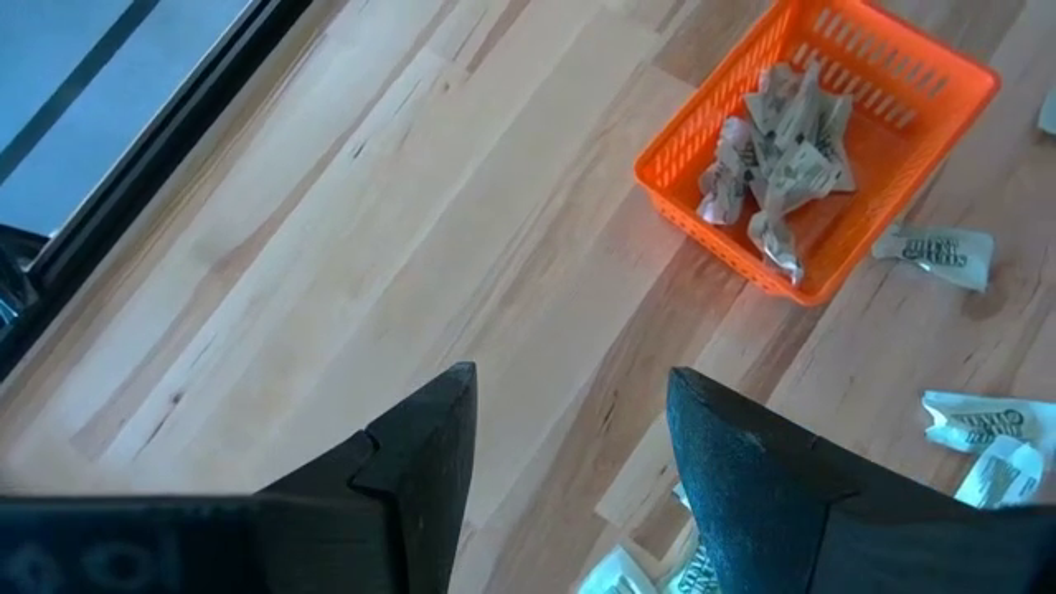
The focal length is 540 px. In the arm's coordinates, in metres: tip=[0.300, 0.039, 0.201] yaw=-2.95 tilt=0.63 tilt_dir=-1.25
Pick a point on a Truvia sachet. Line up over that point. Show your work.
Truvia sachet: pixel (947, 249)
Going straight down, the gripper lands at: (587, 431)
Error right in the picture ≈ 0.205 m
Error up in the picture ≈ 0.097 m
Picture right, in the arm's axes = (cos(yaw), sin(yaw)) = (cos(-2.95), sin(-2.95)) = (-0.982, -0.190)
Picture up, in the arm's axes = (-sin(yaw), cos(yaw)) = (0.190, -0.982)
Move = error right × picture right + error up × picture up = 0.205 × (-0.982, -0.190) + 0.097 × (0.190, -0.982) = (-0.183, -0.134) m
Target = tip + move = (0.300, 0.039) + (-0.183, -0.134) = (0.117, -0.095) m
Length of the move = √((-0.183)² + (-0.134)²) = 0.227 m
Lined up to begin with (within 0.02 m)? 0.227 ≥ 0.02, so no
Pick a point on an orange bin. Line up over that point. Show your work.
Orange bin: pixel (921, 89)
Going straight down, the gripper lands at: (587, 431)
Error right in the picture ≈ 0.187 m
Error up in the picture ≈ 0.177 m
Picture right, in the arm's axes = (cos(yaw), sin(yaw)) = (cos(-2.95), sin(-2.95)) = (-0.982, -0.190)
Picture up, in the arm's axes = (-sin(yaw), cos(yaw)) = (0.190, -0.982)
Move = error right × picture right + error up × picture up = 0.187 × (-0.982, -0.190) + 0.177 × (0.190, -0.982) = (-0.150, -0.209) m
Target = tip + move = (0.300, 0.039) + (-0.150, -0.209) = (0.150, -0.170) m
Length of the move = √((-0.150)² + (-0.209)²) = 0.257 m
Lined up to begin with (within 0.02 m)? 0.257 ≥ 0.02, so no
